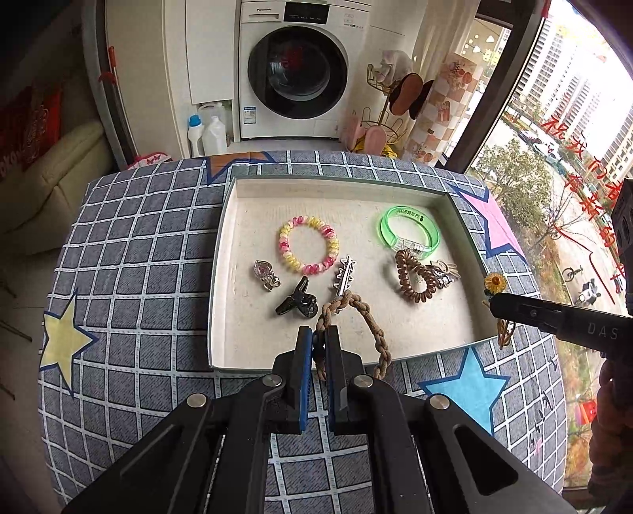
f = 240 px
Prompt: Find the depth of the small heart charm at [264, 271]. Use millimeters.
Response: Around 233 mm.

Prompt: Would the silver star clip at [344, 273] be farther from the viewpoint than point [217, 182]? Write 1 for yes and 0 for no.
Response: 0

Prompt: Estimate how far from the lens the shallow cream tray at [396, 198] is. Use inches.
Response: 12 in, roughly.

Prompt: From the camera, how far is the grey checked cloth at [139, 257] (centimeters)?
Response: That's 23 cm.

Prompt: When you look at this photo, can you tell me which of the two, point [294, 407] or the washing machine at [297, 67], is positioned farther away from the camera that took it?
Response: The washing machine at [297, 67], I'd say.

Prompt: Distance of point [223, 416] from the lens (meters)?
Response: 0.06 m, roughly.

